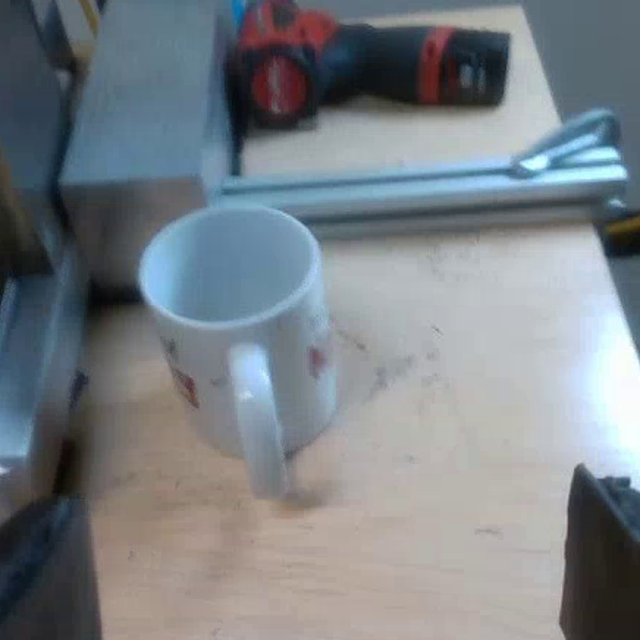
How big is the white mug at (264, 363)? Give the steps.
Actual span ≈ 12.4 cm
Edge pixels: (207, 207), (296, 448)
Span in pixels = √((296 − 207)² + (448 − 207)²) = 257 px
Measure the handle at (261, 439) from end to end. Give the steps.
Actual span ≈ 6.9 cm
Edge pixels: (243, 343), (273, 496)
Span in pixels = √((273 − 243)² + (496 − 343)²) = 156 px
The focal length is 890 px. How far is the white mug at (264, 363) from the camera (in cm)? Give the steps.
Distance = focal length × actual span ÷ span in pixels = 890 × 12.4 ÷ 257 = 42.9 cm
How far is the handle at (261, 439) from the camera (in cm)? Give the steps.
Distance = focal length × actual span ÷ span in pixels = 890 × 6.9 ÷ 156 = 39.4 cm
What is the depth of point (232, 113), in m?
0.604
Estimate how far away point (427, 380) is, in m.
0.472
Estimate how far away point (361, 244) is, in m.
0.550
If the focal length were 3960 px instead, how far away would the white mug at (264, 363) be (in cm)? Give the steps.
Distance = focal length × actual span ÷ span in pixels = 3960 × 12.4 ÷ 257 = 191.1 cm
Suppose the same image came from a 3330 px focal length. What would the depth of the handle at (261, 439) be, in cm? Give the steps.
Distance = focal length × actual span ÷ span in pixels = 3330 × 6.9 ÷ 156 = 147.3 cm
